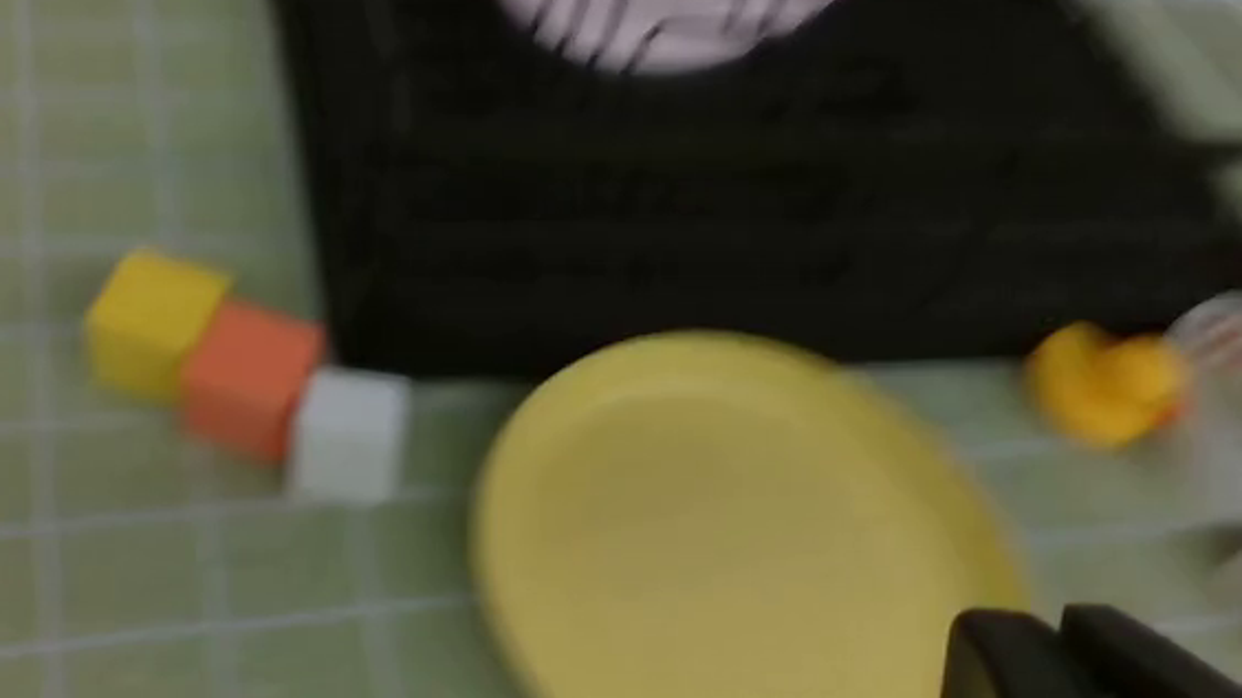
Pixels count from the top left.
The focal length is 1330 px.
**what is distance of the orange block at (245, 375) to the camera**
42.1 cm

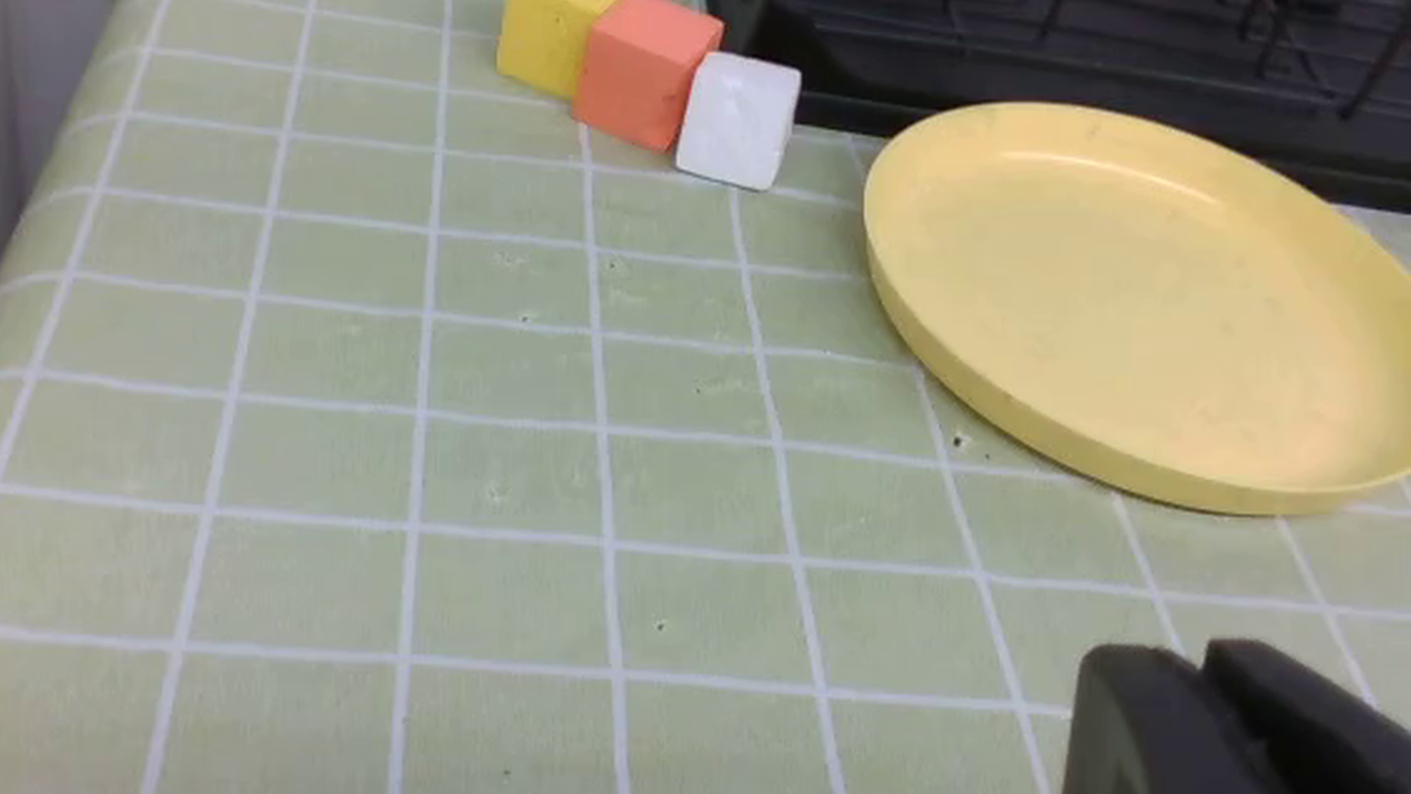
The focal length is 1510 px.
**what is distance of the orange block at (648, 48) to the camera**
48.2 cm

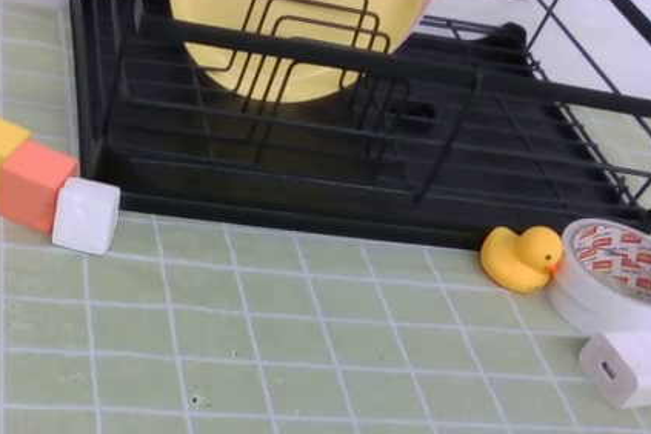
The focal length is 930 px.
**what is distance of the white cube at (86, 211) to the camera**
53.6 cm

